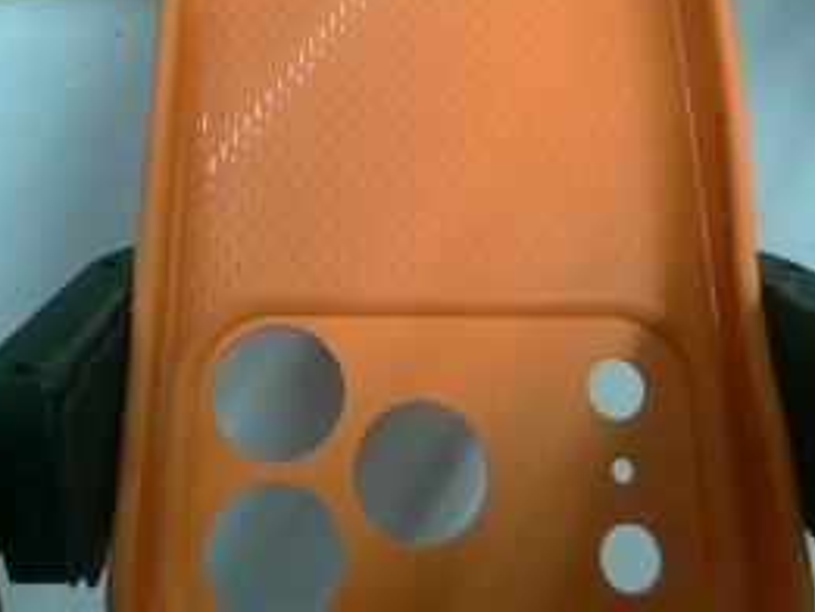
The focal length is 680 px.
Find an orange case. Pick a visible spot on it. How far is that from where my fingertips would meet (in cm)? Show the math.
Where the fingertips would meet: at (435, 282), depth ~ 11.4 cm
Orange case: at (448, 182), depth ~ 8.4 cm
Ahead = object depth - fingertip depth = 8.4 - 11.4 = -3.0 cm
Right of the fingertips ~ -0.1 cm
Down from the fingertips ~ -1.4 cm
Total distance = sqrt(ahead**2 + right**2 + down**2) = sqrt((-3.0)**2 + (-0.1)**2 + (-1.4)**2) = 3.3 cm
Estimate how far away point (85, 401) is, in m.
0.066
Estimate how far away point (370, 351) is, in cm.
7.9
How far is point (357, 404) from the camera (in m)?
0.078
